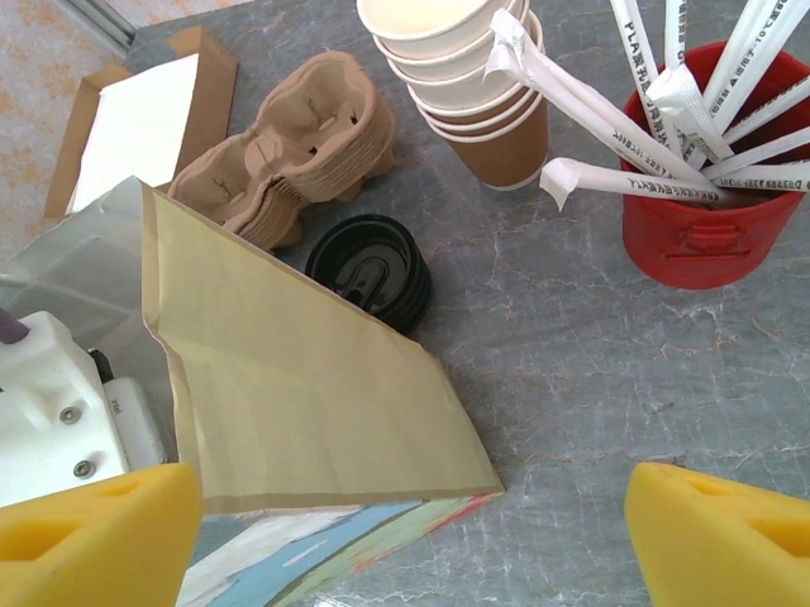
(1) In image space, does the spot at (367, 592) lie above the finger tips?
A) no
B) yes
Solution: A
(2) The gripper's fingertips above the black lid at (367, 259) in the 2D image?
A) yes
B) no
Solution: B
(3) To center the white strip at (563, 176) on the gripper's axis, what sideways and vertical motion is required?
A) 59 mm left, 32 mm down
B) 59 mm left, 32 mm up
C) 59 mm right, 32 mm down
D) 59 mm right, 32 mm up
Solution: D
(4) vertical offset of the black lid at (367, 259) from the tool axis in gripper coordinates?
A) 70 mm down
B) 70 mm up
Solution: A
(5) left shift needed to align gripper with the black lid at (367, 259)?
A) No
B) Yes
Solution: B
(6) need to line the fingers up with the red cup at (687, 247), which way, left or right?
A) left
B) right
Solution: B
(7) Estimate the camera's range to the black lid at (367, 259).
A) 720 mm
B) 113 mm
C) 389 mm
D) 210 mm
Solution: C
